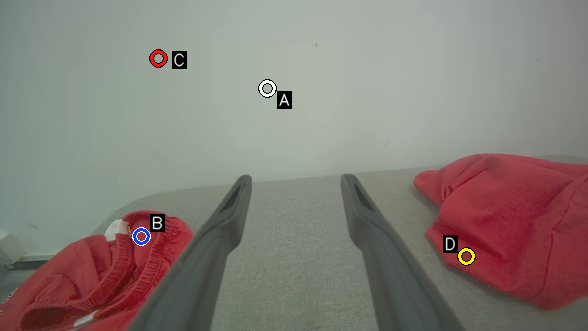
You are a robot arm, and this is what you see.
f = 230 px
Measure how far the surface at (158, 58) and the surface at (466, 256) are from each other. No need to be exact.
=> 0.63 m.
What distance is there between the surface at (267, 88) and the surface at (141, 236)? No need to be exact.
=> 0.39 m.
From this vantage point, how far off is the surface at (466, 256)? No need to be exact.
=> 0.24 m.
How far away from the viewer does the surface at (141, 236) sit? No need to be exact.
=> 0.27 m.
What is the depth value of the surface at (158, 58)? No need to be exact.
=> 0.46 m.
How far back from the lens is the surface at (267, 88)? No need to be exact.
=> 0.51 m.
